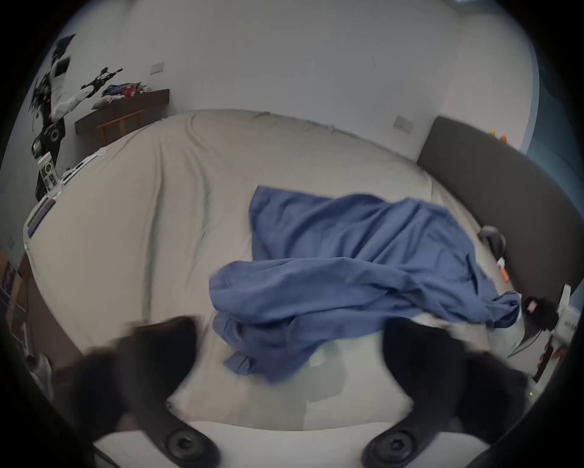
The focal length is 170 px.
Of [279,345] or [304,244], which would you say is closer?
[279,345]

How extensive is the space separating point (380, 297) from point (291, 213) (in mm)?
185

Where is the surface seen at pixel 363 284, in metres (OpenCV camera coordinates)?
(0.081, 0.056, 0.183)

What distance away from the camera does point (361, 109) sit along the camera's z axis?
3.293 ft

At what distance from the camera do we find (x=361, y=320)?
0.153 m

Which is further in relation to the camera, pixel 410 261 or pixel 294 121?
pixel 294 121

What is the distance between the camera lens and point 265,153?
479 mm

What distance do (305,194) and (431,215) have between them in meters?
0.371

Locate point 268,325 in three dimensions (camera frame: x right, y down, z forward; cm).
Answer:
(-2.2, 8.4, 14.6)

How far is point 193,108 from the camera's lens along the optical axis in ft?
3.482

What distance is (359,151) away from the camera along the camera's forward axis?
75.4 cm

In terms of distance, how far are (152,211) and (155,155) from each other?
303mm

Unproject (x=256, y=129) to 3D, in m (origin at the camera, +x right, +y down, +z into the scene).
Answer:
(-0.162, -0.471, 0.677)

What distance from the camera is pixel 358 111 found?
1019mm

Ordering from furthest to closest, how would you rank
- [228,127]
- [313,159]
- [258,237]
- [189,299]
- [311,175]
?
[228,127]
[313,159]
[311,175]
[258,237]
[189,299]

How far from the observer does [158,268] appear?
0.171 metres

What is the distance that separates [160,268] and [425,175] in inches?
52.67

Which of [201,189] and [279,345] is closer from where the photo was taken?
[279,345]

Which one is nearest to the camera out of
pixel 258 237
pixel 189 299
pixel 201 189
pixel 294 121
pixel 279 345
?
pixel 279 345

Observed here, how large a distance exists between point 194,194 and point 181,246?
122 mm

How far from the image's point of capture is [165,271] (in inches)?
6.78

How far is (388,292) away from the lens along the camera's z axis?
19.5 cm

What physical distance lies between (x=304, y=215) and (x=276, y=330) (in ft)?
0.569
